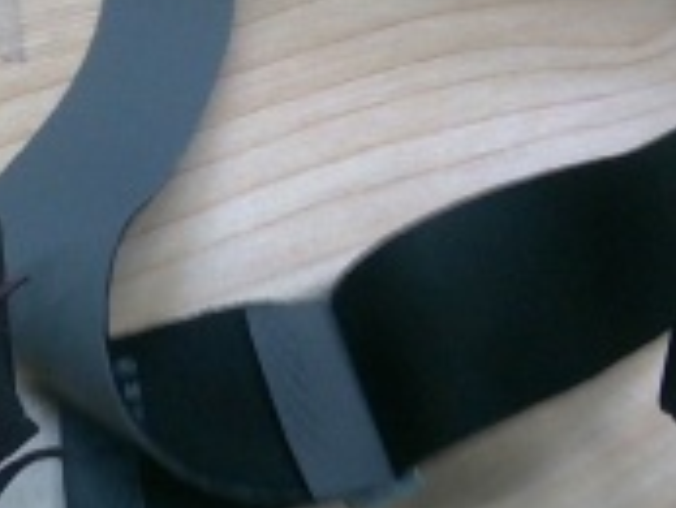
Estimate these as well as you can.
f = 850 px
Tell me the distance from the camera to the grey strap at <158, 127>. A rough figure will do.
144mm
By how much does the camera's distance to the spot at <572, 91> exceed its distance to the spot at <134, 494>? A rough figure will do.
45mm
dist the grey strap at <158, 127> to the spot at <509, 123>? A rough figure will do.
63mm
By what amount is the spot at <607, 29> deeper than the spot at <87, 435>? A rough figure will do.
51mm
